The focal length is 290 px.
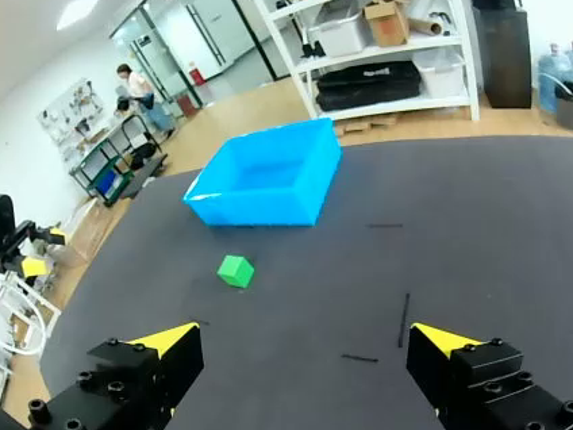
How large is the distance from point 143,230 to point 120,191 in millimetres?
3494

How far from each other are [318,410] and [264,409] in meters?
0.059

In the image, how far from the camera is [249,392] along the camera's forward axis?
10.20 inches

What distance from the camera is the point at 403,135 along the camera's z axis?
162.5cm

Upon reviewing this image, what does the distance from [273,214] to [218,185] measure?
0.559ft

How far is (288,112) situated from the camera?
251.8cm

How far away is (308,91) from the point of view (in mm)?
1888

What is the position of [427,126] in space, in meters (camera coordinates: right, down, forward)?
(0.872, -0.571, 1.584)

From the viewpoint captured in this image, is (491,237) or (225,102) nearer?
(491,237)

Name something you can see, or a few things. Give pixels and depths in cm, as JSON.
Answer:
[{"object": "box", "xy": [252, 204], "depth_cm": 39.7}, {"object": "cube", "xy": [235, 271], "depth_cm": 35.6}]

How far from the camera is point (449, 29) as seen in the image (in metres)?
1.228

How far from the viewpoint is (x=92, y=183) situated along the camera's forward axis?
134.51 inches

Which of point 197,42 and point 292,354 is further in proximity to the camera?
point 197,42

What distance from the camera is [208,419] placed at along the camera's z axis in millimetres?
251

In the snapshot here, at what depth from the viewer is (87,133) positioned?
3773 millimetres

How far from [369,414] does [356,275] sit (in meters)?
0.153

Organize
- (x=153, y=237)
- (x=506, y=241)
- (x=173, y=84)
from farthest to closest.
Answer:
(x=173, y=84) → (x=153, y=237) → (x=506, y=241)

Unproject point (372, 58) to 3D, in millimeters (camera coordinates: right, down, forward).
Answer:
(594, -1150, 1798)
